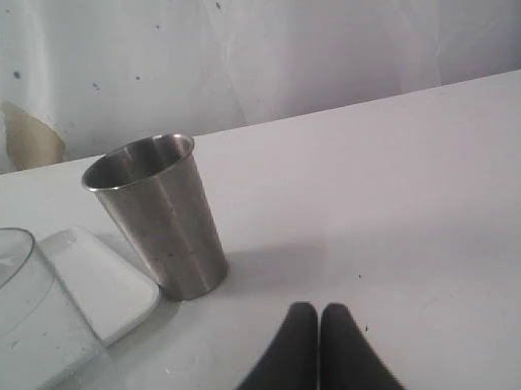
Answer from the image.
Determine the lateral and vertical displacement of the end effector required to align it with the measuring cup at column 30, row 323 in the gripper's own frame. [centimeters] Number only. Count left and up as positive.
[13, -5]
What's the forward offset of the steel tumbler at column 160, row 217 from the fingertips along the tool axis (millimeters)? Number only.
279
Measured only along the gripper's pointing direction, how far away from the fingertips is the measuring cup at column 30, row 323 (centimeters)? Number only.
11
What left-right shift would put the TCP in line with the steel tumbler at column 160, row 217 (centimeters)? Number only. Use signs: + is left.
12
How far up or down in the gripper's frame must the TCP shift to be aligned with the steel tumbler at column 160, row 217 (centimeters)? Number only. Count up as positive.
-6
